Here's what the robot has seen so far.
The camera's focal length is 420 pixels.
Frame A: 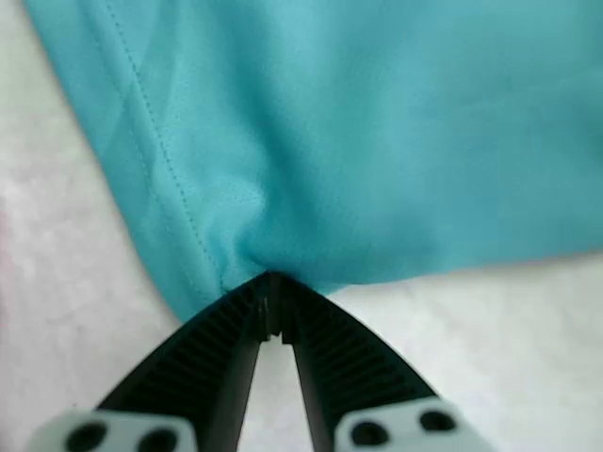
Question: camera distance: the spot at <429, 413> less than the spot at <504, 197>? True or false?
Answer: True.

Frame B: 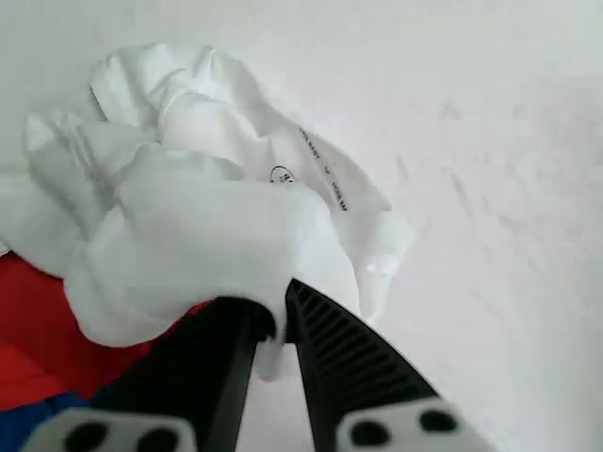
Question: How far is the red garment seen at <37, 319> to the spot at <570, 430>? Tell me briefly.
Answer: Around 34.1 cm, point to point.

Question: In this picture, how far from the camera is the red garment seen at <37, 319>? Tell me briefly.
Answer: Looks like 26.6 cm.

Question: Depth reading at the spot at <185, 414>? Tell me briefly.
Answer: About 8.3 cm from the camera.

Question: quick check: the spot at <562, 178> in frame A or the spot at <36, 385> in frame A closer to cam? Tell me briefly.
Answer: Pretty sure it's the spot at <562, 178> in frame A.

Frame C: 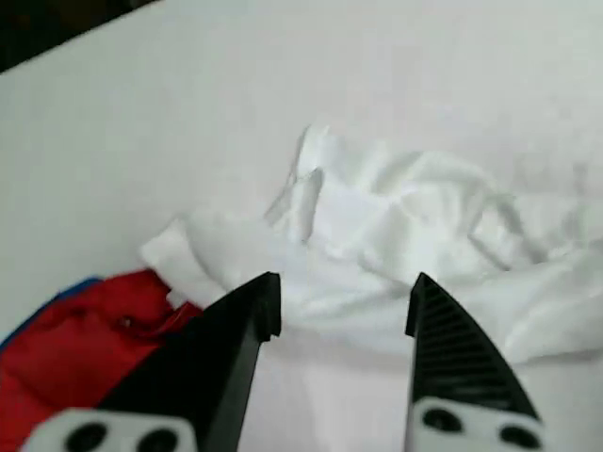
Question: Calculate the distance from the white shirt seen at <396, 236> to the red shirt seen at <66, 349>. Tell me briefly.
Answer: ~28.0 cm

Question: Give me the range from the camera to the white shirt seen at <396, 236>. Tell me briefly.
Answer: That's 33.4 cm.

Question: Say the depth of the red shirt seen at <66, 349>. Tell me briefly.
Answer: Depth: 34.5 cm.

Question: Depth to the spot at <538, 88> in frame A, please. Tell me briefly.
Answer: Looks like 11.3 cm.

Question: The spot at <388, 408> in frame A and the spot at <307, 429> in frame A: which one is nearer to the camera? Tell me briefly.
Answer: Should be the spot at <388, 408> in frame A.

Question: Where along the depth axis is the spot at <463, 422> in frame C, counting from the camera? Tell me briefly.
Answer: Somewhere near 7.4 cm.

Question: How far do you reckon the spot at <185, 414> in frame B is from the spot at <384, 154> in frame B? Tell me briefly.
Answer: The distance is about 22.7 cm.

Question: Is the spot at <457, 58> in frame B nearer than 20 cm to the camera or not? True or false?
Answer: False.

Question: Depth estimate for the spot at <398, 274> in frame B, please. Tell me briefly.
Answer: 28.1 cm from the camera.

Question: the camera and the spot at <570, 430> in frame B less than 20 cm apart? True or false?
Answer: False.

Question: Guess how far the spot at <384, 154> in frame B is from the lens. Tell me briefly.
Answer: It's roughly 28.0 cm from the lens.

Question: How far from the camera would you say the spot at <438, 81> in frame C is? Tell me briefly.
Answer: 35.8 cm from the camera.

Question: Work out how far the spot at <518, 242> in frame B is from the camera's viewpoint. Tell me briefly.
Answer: It's 26.7 cm away.

